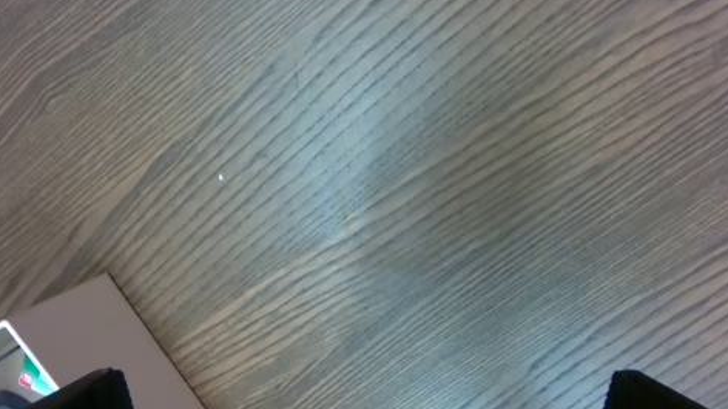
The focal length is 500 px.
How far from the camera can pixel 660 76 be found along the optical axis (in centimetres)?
33.1

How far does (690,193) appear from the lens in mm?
340

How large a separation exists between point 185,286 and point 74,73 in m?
0.177

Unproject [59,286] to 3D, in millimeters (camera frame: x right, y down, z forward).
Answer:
(-242, 65, 391)

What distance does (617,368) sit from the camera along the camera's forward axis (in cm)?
36.1

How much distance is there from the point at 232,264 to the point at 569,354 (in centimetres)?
25.8

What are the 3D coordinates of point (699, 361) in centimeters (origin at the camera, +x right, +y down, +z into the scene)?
(24.0, 11.3, 35.5)

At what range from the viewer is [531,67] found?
33.7 cm

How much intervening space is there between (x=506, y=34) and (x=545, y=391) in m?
0.257

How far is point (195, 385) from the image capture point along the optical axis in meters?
0.393

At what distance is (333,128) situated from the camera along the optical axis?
35.5cm

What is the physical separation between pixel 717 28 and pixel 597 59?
7.6 centimetres

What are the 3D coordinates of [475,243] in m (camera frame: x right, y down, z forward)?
(0.080, 0.028, 0.358)

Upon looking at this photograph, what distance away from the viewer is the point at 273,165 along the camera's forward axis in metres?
0.362

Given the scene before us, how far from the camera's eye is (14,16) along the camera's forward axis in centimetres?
36.4

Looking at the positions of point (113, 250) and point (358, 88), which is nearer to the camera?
point (358, 88)

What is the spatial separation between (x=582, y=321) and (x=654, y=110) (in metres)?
0.154

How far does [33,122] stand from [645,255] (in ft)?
1.501

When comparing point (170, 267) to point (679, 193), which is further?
point (170, 267)

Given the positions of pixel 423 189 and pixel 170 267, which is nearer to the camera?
pixel 423 189

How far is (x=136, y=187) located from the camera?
14.72 inches
